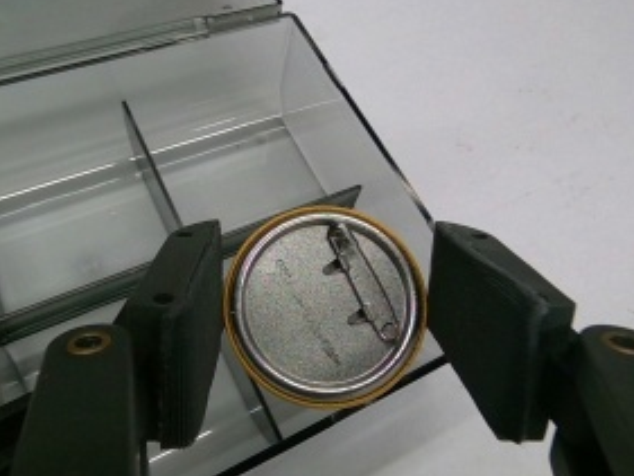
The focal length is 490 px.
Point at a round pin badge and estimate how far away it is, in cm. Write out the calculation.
Pixel: (326, 310)
Edges: (326, 206), (326, 409)
Size in pixels = 409 - 206 = 203 px
Physical size: about 4.0 cm
Depth = focal length * physical size / size in pixels = 490 * 4.0 / 203 = 9.7 cm
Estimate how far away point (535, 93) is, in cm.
23.2
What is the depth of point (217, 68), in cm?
19.8
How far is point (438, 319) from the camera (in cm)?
9.9
